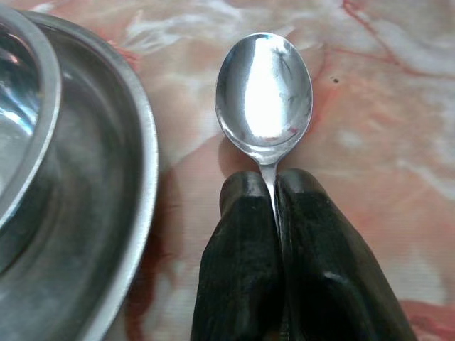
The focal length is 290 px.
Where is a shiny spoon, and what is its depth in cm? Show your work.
Location: (264, 99)
Edges: (217, 113), (300, 138)
Size in the image = sqrt((300 - 217)^2 + (138 - 113)^2) = 87 px
True size: about 3.4 cm
Distance = focal length * true size / size in the image = 290 * 3.4 / 87 = 11.3 cm
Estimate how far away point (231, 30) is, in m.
0.166
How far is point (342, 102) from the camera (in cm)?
14.2
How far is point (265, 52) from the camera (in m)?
0.111
